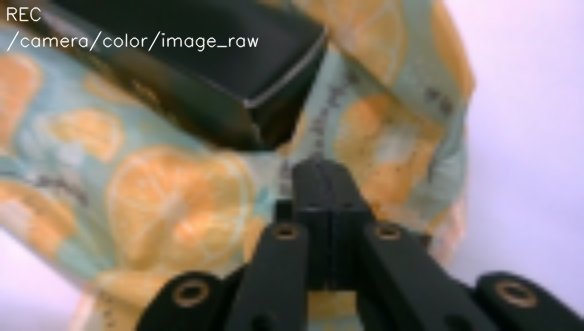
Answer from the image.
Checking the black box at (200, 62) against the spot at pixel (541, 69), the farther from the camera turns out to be the spot at pixel (541, 69).
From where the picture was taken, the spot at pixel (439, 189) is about 94 mm away.
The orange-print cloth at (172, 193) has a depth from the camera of 99 mm.
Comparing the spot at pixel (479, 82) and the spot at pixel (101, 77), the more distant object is the spot at pixel (479, 82).
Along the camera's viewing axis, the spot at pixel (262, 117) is 103 mm out.
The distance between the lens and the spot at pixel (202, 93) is 104 mm.
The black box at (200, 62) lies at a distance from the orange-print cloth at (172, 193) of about 46 mm.
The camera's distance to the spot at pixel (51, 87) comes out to 124 mm.
